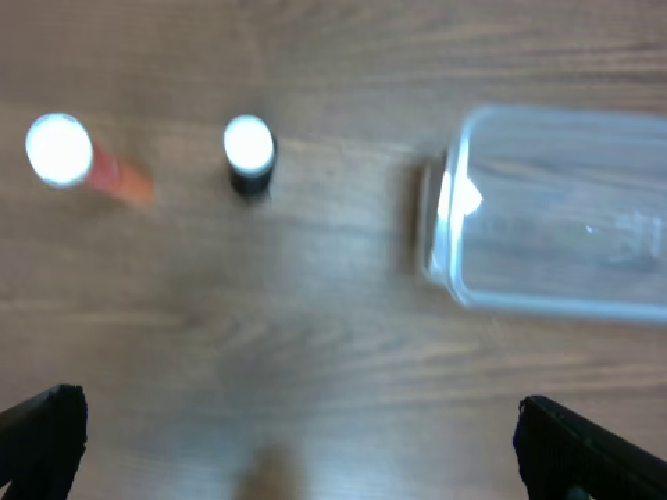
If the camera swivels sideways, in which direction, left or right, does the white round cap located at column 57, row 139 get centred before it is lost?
left
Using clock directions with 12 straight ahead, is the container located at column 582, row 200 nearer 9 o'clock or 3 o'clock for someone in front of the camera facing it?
9 o'clock
